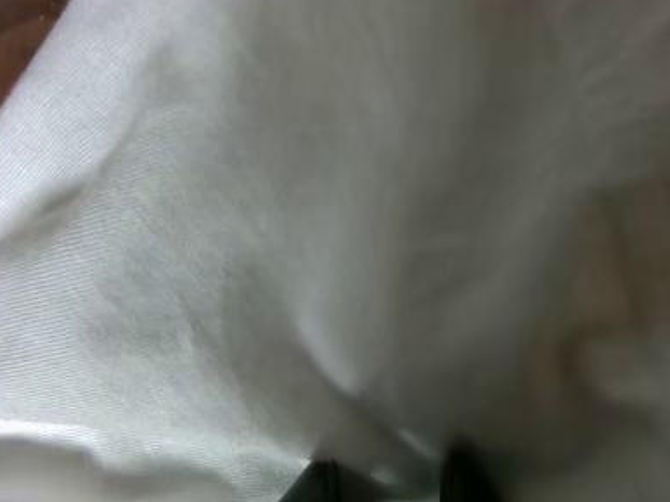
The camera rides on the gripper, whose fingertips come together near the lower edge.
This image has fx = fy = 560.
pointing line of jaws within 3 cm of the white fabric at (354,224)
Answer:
No.
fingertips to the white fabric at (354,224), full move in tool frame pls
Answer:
Left: 0.6 cm, up: 4.4 cm, forward: 1.4 cm.
